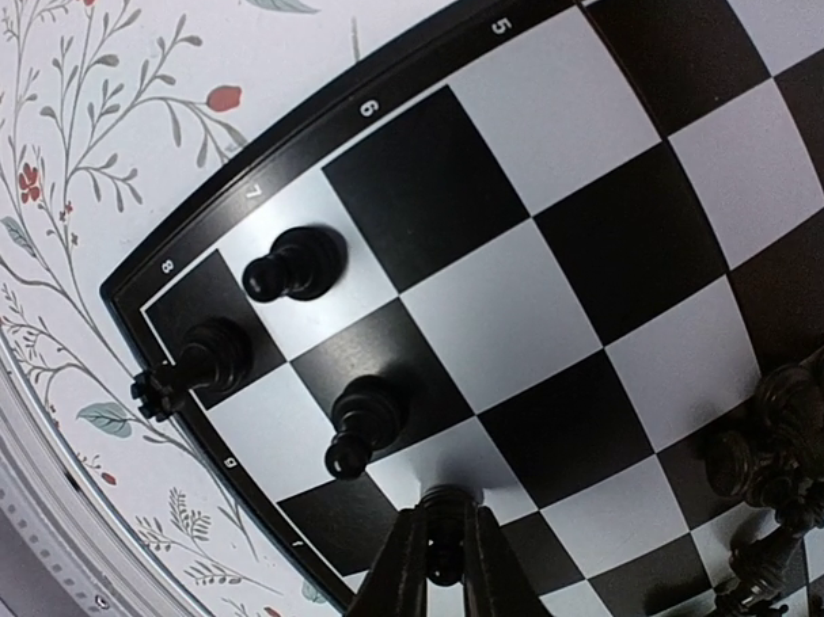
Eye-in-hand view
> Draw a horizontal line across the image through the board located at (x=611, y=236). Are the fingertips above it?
No.
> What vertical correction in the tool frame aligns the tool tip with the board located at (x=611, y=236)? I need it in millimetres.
Shift 59 millimetres up to line up.
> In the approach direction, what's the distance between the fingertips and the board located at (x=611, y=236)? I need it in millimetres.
Approximately 22 millimetres.
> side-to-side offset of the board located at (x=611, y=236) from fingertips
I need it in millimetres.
Best guess: 34 millimetres right.
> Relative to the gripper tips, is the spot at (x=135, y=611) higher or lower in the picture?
The spot at (x=135, y=611) is lower in the picture.
